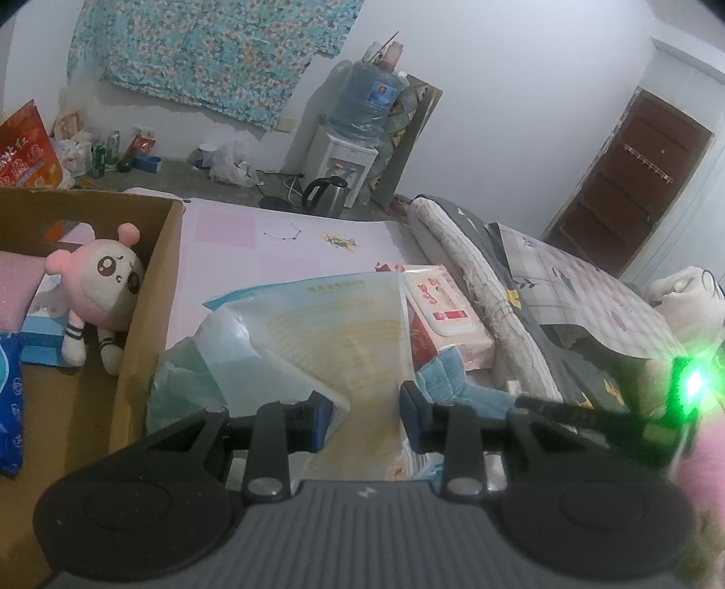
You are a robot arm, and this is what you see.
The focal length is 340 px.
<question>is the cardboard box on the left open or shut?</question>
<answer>Open</answer>
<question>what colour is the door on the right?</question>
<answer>Dark brown</answer>
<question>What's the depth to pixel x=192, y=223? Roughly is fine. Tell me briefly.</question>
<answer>Depth: 448 mm.</answer>
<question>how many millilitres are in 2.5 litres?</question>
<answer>2.5 litres is 2,500 millilitres.</answer>
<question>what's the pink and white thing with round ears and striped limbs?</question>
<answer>A stuffed toy</answer>
